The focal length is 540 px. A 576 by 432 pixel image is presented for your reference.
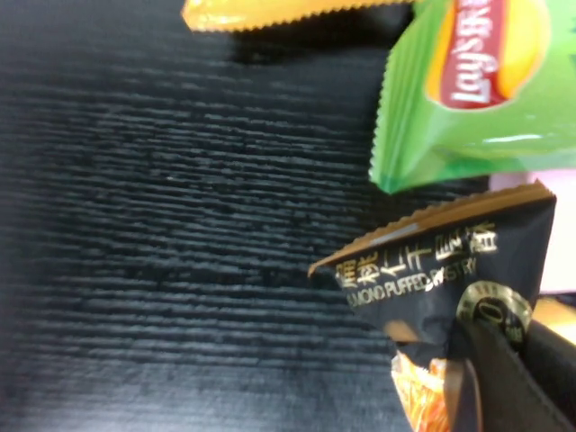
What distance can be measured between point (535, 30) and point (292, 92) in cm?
8.5

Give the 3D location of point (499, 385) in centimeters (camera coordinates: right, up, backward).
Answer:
(3.3, -2.5, -8.4)

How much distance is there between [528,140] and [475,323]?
6.8cm

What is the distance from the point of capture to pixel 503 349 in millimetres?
95

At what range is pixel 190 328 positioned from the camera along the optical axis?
209 mm

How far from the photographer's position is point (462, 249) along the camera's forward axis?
0.361 feet

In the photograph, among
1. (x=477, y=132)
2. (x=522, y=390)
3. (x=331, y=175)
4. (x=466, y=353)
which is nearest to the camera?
(x=522, y=390)

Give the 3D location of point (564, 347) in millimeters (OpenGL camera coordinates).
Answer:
(49, -22, -96)

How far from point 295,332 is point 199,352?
3.8 cm

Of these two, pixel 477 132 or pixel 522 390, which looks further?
pixel 477 132

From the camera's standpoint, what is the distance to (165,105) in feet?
0.67

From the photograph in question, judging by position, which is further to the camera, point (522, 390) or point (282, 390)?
point (282, 390)

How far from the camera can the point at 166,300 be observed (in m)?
0.21

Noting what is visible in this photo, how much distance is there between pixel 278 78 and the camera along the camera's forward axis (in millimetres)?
202

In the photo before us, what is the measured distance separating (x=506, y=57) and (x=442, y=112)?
21mm

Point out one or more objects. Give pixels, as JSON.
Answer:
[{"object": "dark brown snack bag", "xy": [432, 269]}]

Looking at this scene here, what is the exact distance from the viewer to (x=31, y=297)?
0.21m

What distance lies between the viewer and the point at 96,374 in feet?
0.70
